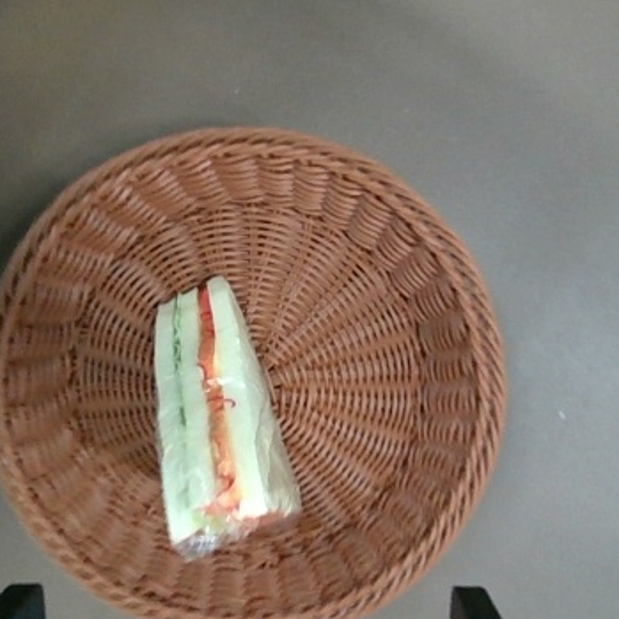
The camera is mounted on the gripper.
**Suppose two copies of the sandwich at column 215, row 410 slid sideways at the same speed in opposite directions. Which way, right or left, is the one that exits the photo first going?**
left

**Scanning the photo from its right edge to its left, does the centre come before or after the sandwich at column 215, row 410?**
before

